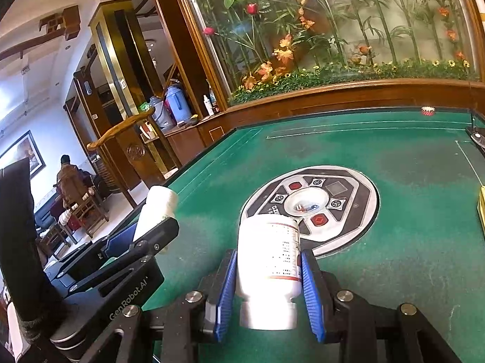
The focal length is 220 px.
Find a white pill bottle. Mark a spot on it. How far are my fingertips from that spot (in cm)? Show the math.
Where the fingertips would meet: pixel (271, 257), depth ≈ 12.9 cm
White pill bottle: pixel (269, 260), depth ≈ 10.0 cm
Forward = object depth − fingertip depth = 10.0 − 12.9 = -2.9 cm
Right of the fingertips ≈ -0.1 cm
Down from the fingertips ≈ -0.7 cm
Straight-line distance = √(forward² + right² + down²) = √((-2.9)² + (-0.1)² + (-0.7)²) = 3.0 cm
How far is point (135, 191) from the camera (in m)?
2.969
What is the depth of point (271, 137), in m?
0.568
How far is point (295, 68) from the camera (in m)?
1.174
